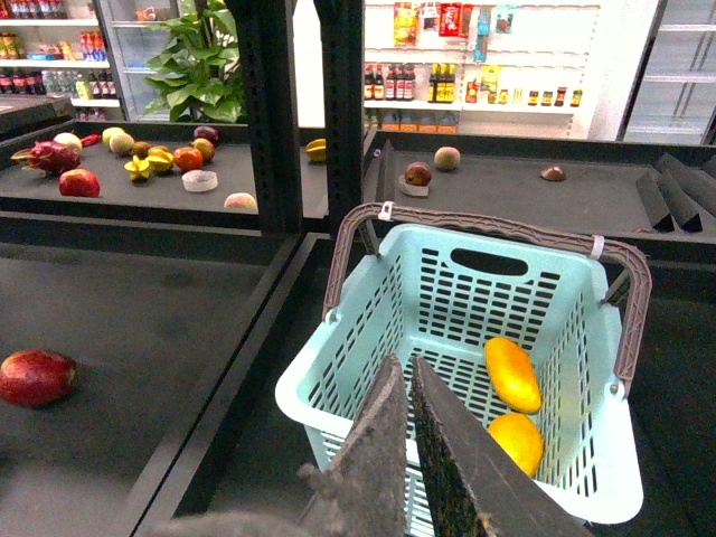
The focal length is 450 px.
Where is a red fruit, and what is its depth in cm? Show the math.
Position in the image: (36, 378)
Opposite edges: (38, 349), (38, 407)
Apparent span = 407 − 349 = 58 px
Physical span ≈ 7.7 cm
Distance = focal length × physical span ÷ apparent span = 450 × 7.7 ÷ 58 = 59.7 cm
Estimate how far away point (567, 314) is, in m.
0.588
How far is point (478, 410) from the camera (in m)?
0.591
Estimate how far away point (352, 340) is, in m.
0.504
